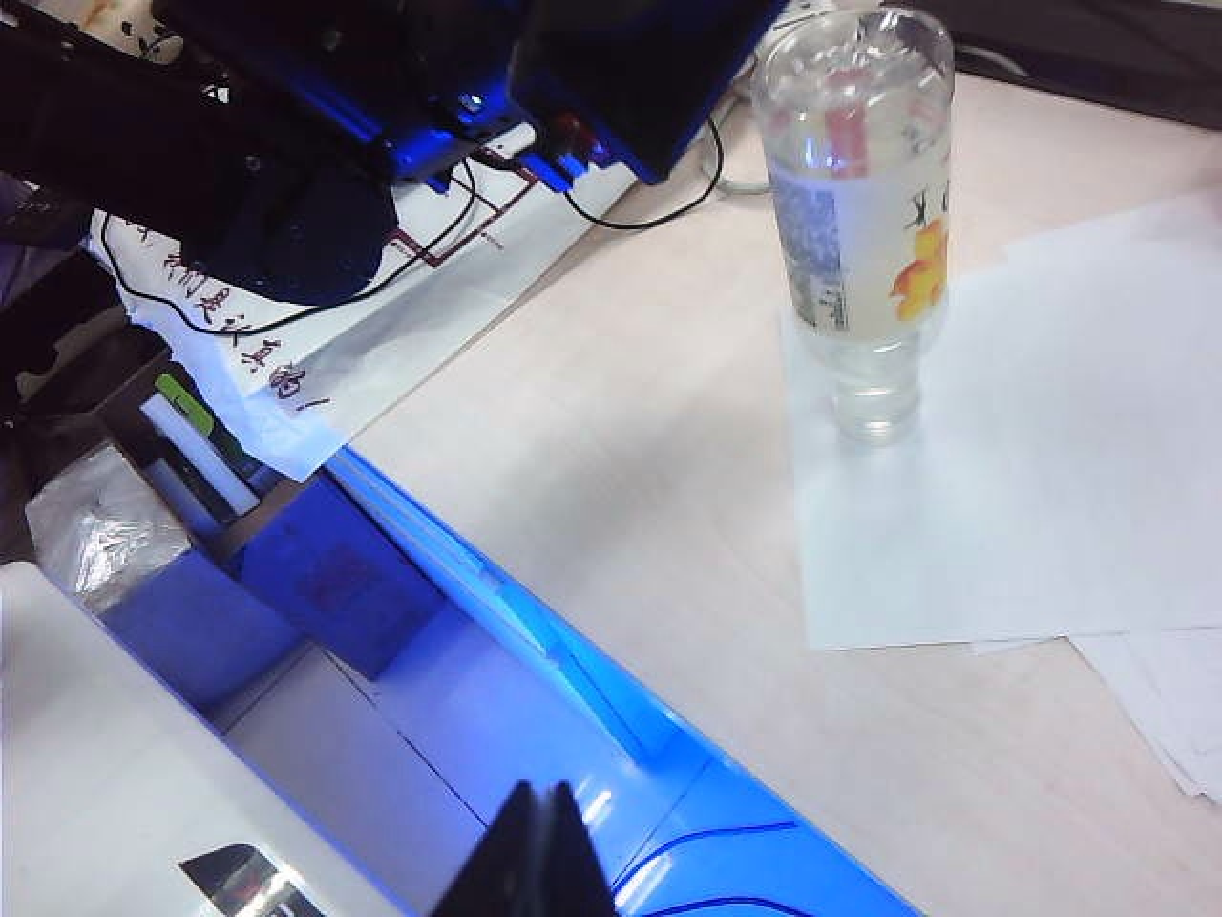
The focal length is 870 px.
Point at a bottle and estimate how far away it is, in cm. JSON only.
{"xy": [854, 86], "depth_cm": 28.3}
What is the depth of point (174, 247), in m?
0.626
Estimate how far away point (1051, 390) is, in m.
0.428
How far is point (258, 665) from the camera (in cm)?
137.7
